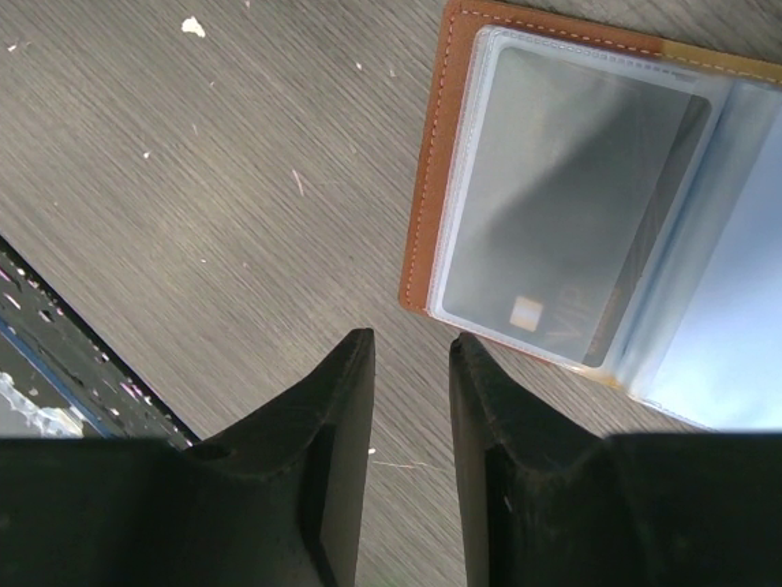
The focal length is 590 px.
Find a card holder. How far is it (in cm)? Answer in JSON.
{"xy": [714, 236], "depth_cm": 15.1}
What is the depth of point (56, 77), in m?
0.248
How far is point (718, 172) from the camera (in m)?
0.144
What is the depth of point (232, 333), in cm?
27.0
